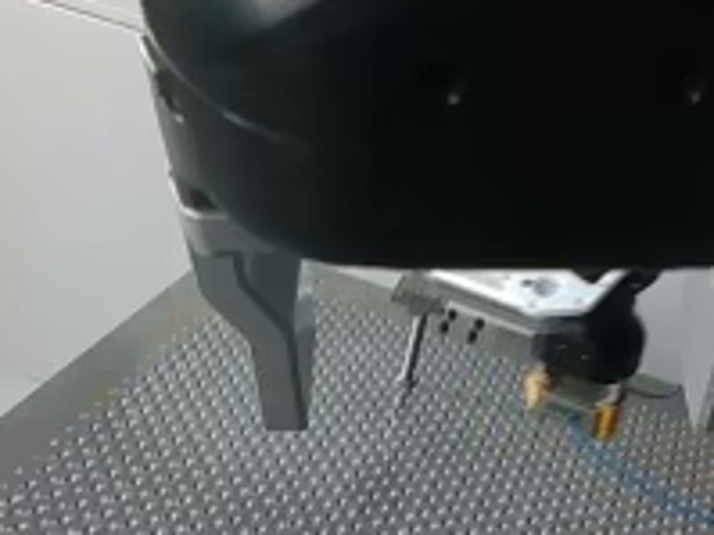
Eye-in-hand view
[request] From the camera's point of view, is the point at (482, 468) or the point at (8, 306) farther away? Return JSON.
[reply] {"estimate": "point at (8, 306)"}
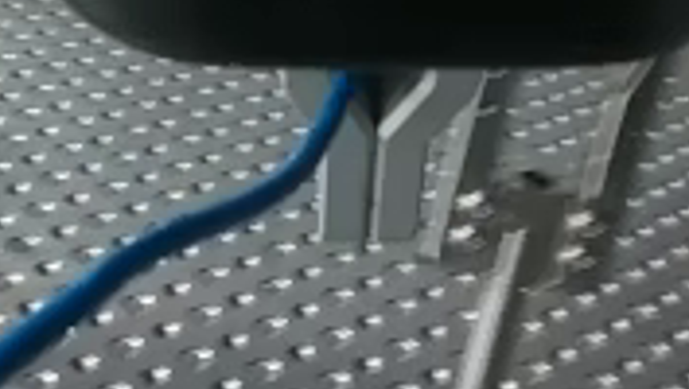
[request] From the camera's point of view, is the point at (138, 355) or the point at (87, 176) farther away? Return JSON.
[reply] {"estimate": "point at (87, 176)"}
